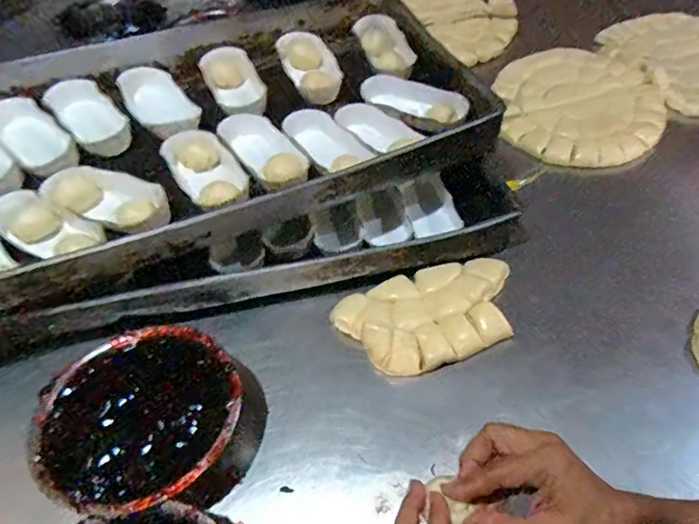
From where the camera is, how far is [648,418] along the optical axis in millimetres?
483

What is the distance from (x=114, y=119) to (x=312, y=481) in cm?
56.3

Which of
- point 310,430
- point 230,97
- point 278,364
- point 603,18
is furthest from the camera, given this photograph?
point 603,18

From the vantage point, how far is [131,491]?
1.445ft

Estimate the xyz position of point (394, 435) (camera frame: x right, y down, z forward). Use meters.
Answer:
(0.048, 0.184, 0.501)

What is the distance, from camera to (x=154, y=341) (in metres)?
0.529

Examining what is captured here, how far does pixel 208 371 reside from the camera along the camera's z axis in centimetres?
50.4

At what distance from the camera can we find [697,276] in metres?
0.593

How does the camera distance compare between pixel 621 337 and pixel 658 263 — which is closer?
pixel 621 337

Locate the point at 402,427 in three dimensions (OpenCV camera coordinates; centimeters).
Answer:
(5.7, 17.7, 50.7)

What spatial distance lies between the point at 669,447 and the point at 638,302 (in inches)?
7.68

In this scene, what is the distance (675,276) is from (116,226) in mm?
688

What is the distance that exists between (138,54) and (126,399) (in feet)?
1.897

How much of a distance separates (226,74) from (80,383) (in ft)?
1.588

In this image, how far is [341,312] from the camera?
23.12 inches

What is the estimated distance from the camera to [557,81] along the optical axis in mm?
844

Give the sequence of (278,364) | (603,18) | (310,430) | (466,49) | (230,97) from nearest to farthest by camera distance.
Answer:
(310,430) → (278,364) → (230,97) → (466,49) → (603,18)

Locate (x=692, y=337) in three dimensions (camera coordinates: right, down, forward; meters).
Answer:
(0.403, 0.087, 0.519)

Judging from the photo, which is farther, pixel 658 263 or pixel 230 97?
pixel 230 97

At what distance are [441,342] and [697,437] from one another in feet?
0.960

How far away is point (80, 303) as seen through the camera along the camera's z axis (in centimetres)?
57.7

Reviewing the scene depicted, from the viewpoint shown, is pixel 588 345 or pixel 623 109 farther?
pixel 623 109

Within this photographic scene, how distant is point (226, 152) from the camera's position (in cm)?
67.9
